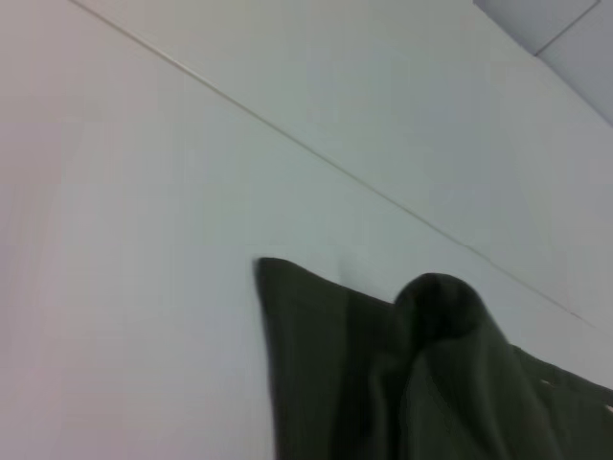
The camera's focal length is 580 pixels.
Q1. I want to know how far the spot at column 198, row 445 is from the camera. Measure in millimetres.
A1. 204 millimeters.

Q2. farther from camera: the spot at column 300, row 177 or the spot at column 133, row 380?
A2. The spot at column 300, row 177.

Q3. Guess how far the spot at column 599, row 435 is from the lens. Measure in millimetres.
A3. 395 millimeters.

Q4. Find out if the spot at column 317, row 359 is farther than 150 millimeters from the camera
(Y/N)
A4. Y.

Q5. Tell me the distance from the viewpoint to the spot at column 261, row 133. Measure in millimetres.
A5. 334 millimeters.

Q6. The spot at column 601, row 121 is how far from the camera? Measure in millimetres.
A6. 1000 millimeters.

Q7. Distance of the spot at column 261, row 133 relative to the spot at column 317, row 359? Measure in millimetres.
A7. 139 millimeters.

